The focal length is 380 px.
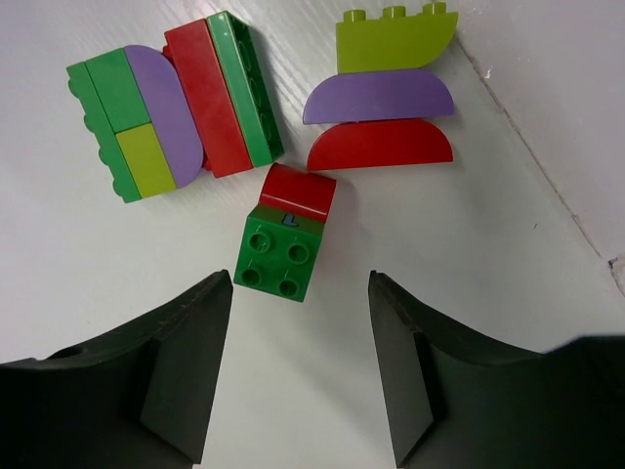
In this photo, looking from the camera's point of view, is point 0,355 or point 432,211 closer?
point 432,211

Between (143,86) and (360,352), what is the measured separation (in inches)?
7.23

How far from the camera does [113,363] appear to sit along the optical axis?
0.066 m

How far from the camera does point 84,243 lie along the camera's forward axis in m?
0.227

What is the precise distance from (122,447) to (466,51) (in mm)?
191

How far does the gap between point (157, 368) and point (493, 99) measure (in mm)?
181

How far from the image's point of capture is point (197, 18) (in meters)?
0.181

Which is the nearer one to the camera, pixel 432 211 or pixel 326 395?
pixel 432 211

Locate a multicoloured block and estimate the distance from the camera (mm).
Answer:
[171, 107], 166 mm

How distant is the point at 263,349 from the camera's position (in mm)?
240

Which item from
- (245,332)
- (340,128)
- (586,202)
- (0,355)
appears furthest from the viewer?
(0,355)

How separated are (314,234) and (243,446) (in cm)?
19.5

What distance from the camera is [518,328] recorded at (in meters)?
0.219

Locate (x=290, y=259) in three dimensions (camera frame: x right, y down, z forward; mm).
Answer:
(-10, 10, 153)

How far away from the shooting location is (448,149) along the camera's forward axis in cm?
16.3

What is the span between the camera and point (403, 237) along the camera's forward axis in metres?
0.207

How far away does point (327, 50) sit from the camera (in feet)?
0.593

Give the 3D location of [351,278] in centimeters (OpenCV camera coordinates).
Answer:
(2.0, 2.5, 21.8)
